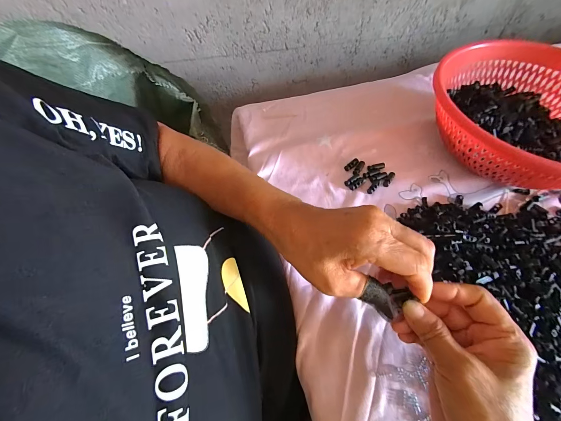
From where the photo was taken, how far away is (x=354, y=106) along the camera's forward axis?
46.2cm

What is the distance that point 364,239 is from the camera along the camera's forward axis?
19.2cm

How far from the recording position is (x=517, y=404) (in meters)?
0.17

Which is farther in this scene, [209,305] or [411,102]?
[411,102]

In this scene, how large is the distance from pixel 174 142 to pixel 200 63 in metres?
0.45

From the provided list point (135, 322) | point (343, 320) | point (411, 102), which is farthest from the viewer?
point (411, 102)

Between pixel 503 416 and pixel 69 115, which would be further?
pixel 69 115

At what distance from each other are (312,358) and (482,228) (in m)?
0.25

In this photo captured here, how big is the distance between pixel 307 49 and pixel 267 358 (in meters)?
0.70

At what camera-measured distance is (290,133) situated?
43.4 cm

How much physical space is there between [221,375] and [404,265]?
0.16m

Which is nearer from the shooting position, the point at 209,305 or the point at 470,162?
the point at 209,305

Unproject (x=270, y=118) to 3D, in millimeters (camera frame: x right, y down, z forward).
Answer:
(-17, -158, 456)

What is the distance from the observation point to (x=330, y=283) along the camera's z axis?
0.22 meters

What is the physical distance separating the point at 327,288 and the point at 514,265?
240 millimetres

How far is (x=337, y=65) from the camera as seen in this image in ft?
2.40

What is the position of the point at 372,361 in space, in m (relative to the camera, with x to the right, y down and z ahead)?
(0.091, 0.150, 0.265)

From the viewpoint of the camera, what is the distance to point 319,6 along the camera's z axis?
1.983 feet

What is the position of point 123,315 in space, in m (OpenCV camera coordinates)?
(-0.096, 0.064, 0.163)

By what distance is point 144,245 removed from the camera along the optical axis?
0.610 ft

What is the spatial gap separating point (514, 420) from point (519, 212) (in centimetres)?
27.4

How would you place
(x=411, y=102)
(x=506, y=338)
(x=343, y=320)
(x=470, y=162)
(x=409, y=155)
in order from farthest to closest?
1. (x=411, y=102)
2. (x=409, y=155)
3. (x=470, y=162)
4. (x=343, y=320)
5. (x=506, y=338)

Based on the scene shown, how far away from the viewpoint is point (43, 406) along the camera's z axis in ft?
0.39
